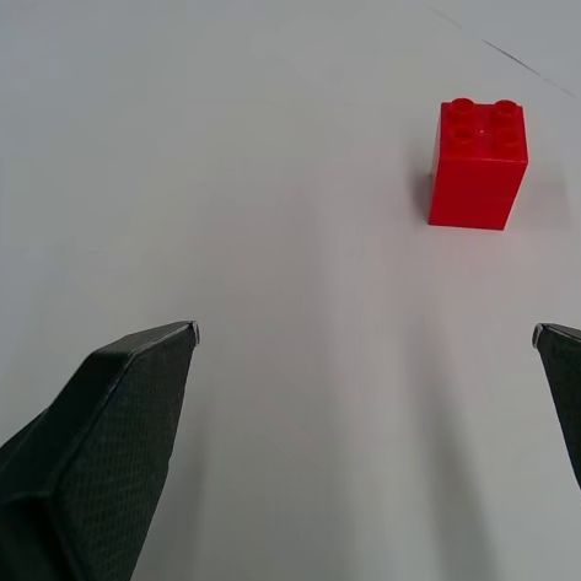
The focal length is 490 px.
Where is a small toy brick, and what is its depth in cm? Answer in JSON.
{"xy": [482, 159], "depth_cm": 17.0}
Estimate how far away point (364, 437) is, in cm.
15.7
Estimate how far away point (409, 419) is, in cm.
15.9
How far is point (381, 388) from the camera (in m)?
0.165
